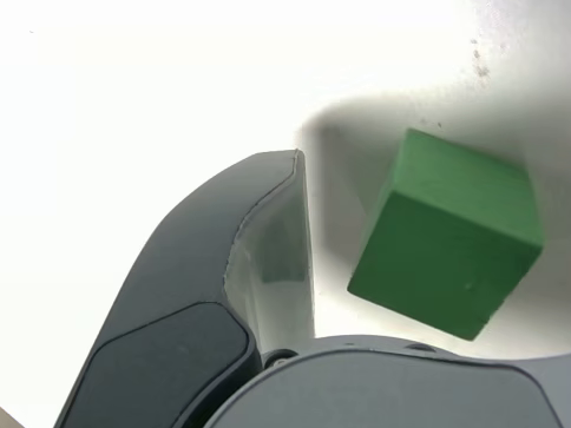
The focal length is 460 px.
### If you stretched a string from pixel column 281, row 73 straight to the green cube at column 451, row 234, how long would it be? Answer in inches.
approx. 2.9in

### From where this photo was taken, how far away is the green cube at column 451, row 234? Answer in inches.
approx. 4.6in

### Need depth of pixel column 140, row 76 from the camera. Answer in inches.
approx. 6.6in

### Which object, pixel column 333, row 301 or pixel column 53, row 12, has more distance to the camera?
pixel column 333, row 301

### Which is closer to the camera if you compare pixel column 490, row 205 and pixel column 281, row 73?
pixel column 490, row 205

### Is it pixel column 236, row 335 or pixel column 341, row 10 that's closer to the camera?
pixel column 236, row 335

